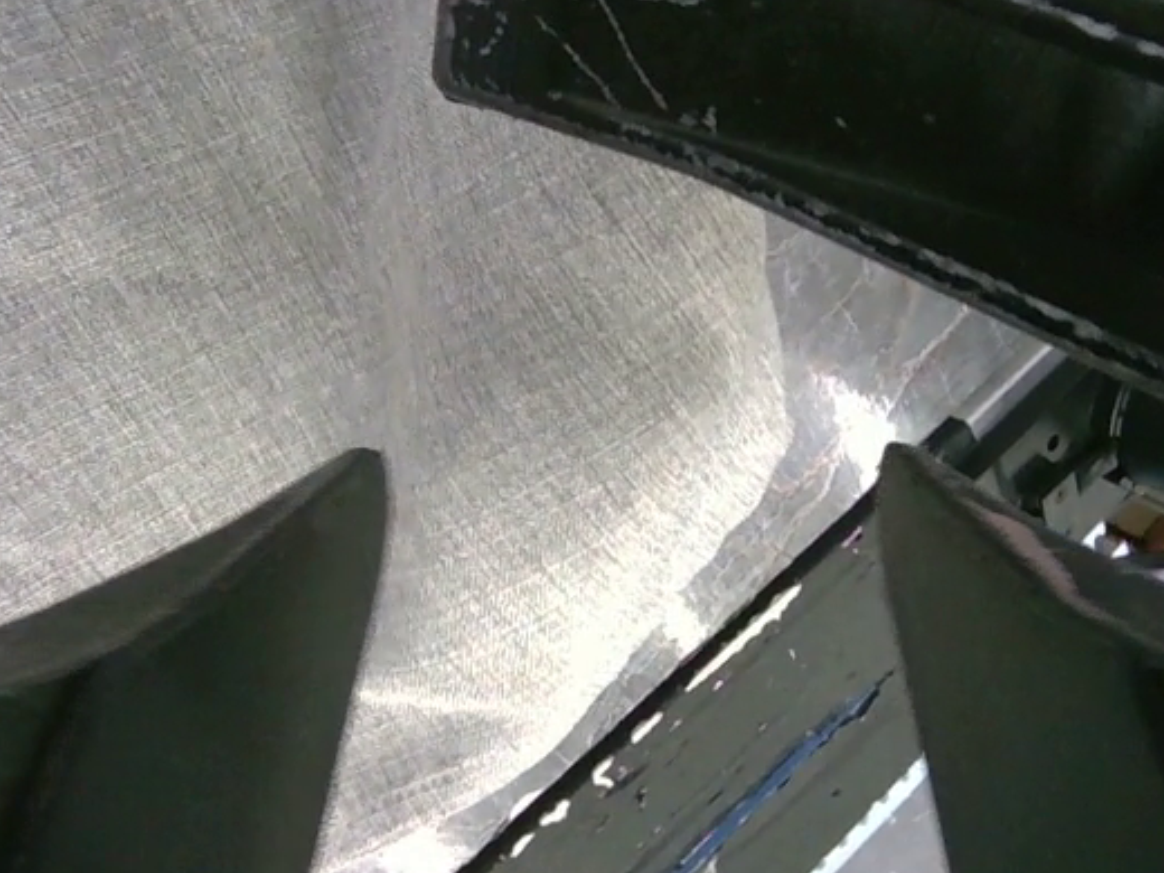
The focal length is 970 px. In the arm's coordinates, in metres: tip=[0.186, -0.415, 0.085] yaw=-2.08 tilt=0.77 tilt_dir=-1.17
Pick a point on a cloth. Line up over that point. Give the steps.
Cloth: at (113, 251)
Spot straight below the gripper: (450, 350)
Offset right in the picture ≈ -0.062 m
Offset up in the picture ≈ 0.029 m
Picture right, in the arm's axes = (cos(yaw), sin(yaw)) = (cos(-2.08), sin(-2.08)) = (-0.487, -0.873)
Picture up, in the arm's axes = (-sin(yaw), cos(yaw)) = (0.873, -0.487)
Move = offset right · picture right + offset up · picture up = -0.062 · (-0.487, -0.873) + 0.029 · (0.873, -0.487) = (0.056, 0.040) m
Target = tip + move = (0.186, -0.415) + (0.056, 0.040) = (0.242, -0.375) m
Length of the move = √(0.056² + 0.040²) = 0.069 m
Already lined up (within 0.02 m)? 0.069 ≥ 0.02, so no
